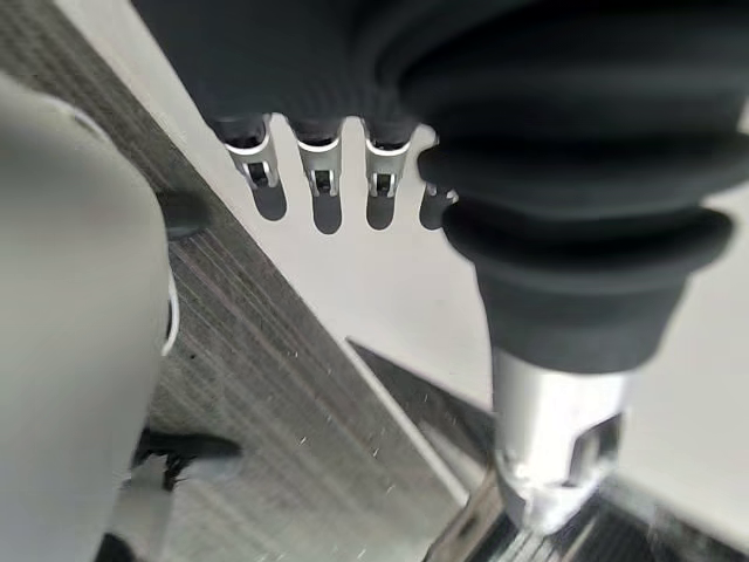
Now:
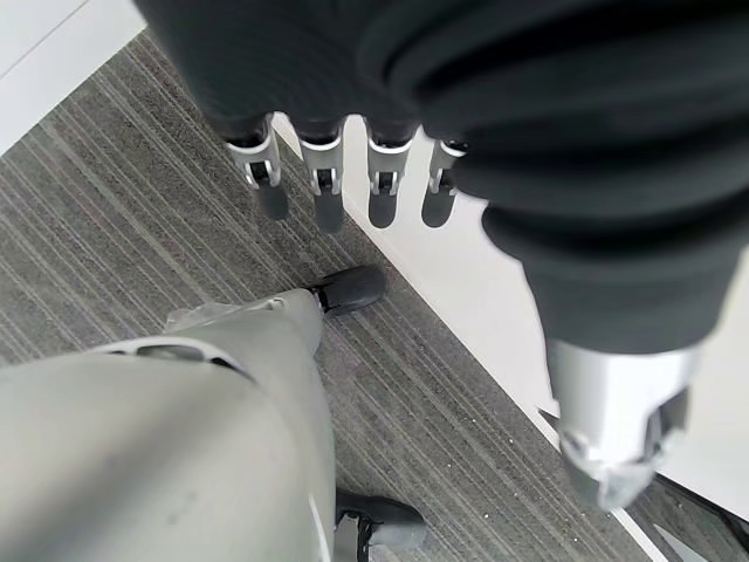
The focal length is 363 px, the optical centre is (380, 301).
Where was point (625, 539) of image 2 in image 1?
[415, 447]
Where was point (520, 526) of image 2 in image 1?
[332, 446]
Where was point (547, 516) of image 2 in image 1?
[355, 435]
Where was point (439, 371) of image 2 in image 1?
[264, 309]
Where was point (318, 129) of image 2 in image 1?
on the gripper
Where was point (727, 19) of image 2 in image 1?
on the gripper
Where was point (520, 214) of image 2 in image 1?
on the gripper
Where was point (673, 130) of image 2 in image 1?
on the gripper
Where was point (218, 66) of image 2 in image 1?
on the gripper
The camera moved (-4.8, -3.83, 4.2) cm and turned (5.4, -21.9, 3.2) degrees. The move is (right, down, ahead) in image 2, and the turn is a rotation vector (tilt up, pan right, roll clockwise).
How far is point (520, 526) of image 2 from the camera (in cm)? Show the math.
Same point in image 1: (332, 446)
Lens distortion: small
With the camera's turn undone = (332, 446) rotated by (-5.4, 21.9, -3.2) degrees = (484, 491)
Disparity in x = 484 - 520 = -36 px
Pixels from centre = 484 - 380 = 104 px
Depth = (focal length * move right - pixels from centre * move ahead) / disparity = (363 * (-4.8) - 104 * 4.2) / (-36) = (-1742.4 - 436.8) / (-36) = -2179.2 / (-36) = 60.5 cm
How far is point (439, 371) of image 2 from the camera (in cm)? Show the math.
Same point in image 1: (264, 309)
Lens distortion: small
With the camera's turn undone = (264, 309) rotated by (-5.4, 21.9, -3.2) degrees = (408, 345)
Disparity in x = 408 - 439 = -31 px
Pixels from centre = 408 - 380 = 28 px
Depth = (focal length * move right - pixels from centre * move ahead) / disparity = (363 * (-4.8) - 28 * 4.2) / (-31) = (-1742.4 - 117.6) / (-31) = -1860 / (-31) = 60.0 cm
